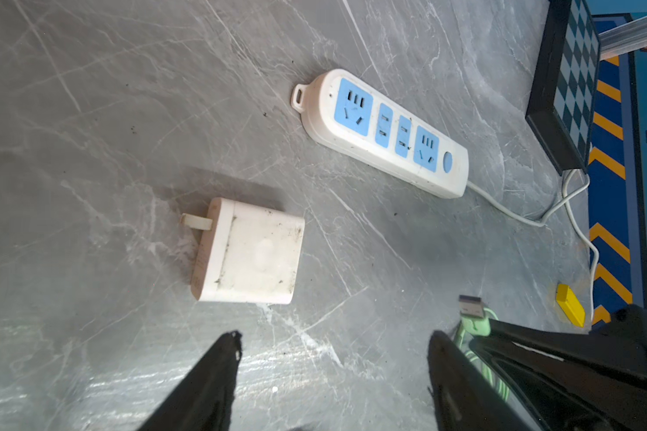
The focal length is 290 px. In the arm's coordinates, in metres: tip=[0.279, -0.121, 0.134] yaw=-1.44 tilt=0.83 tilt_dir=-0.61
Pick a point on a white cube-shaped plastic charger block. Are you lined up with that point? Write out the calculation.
White cube-shaped plastic charger block: at (249, 247)
Going straight down, the gripper lands at: (242, 291)
Offset right in the picture: about 0.003 m
Offset up in the picture: about 0.023 m
Picture right, in the arm's axes = (cos(yaw), sin(yaw)) = (cos(-1.44), sin(-1.44)) = (0.130, -0.991)
Picture up, in the arm's axes = (-sin(yaw), cos(yaw)) = (0.991, 0.130)
Move = offset right * picture right + offset up * picture up = 0.003 * (0.130, -0.991) + 0.023 * (0.991, 0.130) = (0.023, 0.000) m
New position = tip + move = (0.279, -0.121) + (0.023, 0.000) = (0.302, -0.121) m
Length of the move = sqrt(0.023^2 + 0.000^2) = 0.023 m
Lined up (within 0.02 m)? 0.023 >= 0.02, so no
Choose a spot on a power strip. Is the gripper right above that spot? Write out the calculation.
Power strip: at (351, 118)
Going straight down, the gripper lands at: (242, 291)
Offset right in the picture: about 0.079 m
Offset up in the picture: about 0.109 m
Picture right, in the arm's axes = (cos(yaw), sin(yaw)) = (cos(-1.44), sin(-1.44)) = (0.130, -0.991)
Picture up, in the arm's axes = (-sin(yaw), cos(yaw)) = (0.991, 0.130)
Move = offset right * picture right + offset up * picture up = 0.079 * (0.130, -0.991) + 0.109 * (0.991, 0.130) = (0.118, -0.064) m
New position = tip + move = (0.279, -0.121) + (0.118, -0.064) = (0.397, -0.185) m
Length of the move = sqrt(0.118^2 + (-0.064)^2) = 0.134 m
Lined up (within 0.02 m)? 0.134 >= 0.02, so no
